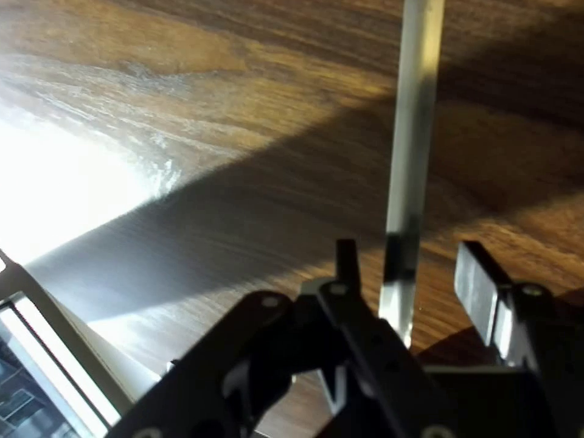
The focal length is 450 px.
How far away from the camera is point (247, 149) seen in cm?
22.1

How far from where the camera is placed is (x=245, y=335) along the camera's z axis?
0.342 feet

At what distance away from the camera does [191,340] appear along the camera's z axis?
299 mm

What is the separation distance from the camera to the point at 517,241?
0.576 feet

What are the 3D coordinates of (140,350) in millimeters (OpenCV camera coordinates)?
(-109, 94, 330)

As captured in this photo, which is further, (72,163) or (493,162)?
(72,163)

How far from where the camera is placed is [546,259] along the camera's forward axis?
172mm

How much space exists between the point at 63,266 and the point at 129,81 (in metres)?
0.161

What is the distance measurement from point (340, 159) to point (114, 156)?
0.141 meters

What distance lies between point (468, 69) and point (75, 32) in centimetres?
20.2

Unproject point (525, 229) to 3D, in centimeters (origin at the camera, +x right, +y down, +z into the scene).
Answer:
(9.3, 0.4, 17.2)

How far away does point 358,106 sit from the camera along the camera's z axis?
0.186m

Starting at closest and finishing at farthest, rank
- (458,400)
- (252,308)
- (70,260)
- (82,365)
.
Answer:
(458,400), (252,308), (70,260), (82,365)

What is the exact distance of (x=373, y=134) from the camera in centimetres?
18.7

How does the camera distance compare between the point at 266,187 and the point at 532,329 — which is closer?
the point at 532,329

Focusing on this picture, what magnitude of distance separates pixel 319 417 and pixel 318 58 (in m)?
0.206

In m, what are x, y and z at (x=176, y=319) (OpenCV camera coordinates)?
(-0.075, 0.066, 0.298)

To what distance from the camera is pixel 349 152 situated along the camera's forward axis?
196 millimetres

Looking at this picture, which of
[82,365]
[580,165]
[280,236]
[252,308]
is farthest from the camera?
[82,365]

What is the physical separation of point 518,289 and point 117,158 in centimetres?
22.4

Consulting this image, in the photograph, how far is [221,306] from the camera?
0.273 m

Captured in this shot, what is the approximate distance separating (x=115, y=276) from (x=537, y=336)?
27.6cm

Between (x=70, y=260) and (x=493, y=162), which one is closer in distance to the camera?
(x=493, y=162)
